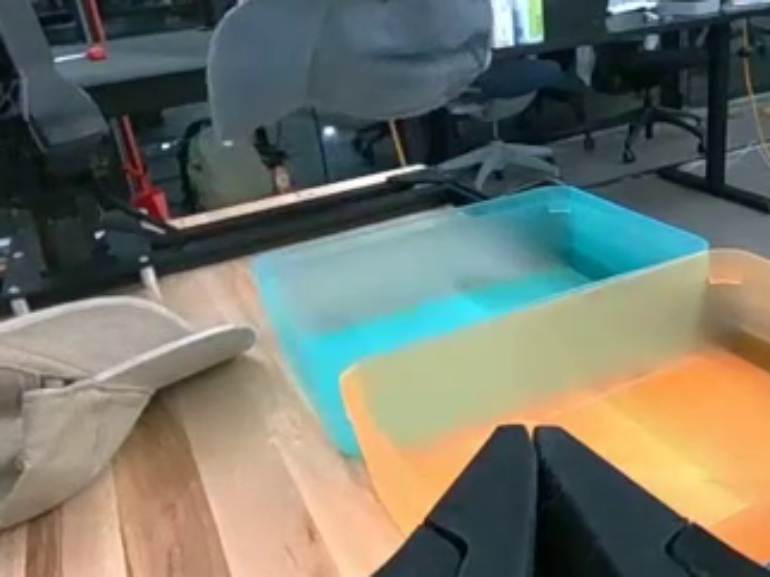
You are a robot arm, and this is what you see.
* **forward distance from the jaw tips along the approach axis to the tan cap at 10,404:** 288 mm
* **fingertip-to-orange bin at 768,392 distance:** 375 mm
* **lateral correction for the tan cap at 10,404:** left
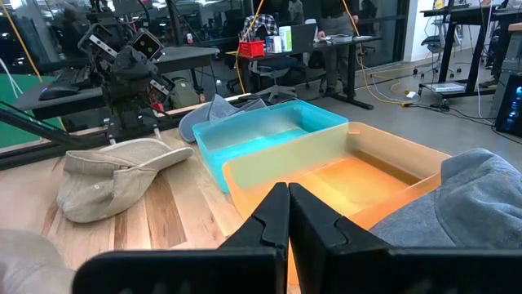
* **forward distance from the jaw tips along the approach axis to the grey fabric at 466,215:** 85 mm
* **fingertip-to-orange bin at 369,171 distance:** 375 mm
* **lateral correction for the tan cap at 109,174:** left
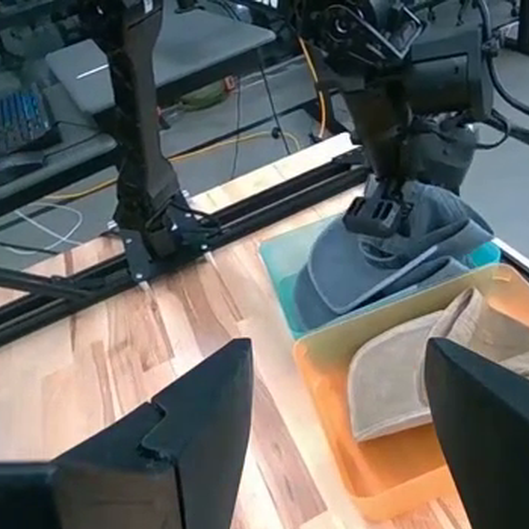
* **forward distance from the jaw tips along the approach axis to the orange bin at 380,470:** 274 mm
* **lateral correction for the orange bin:** right
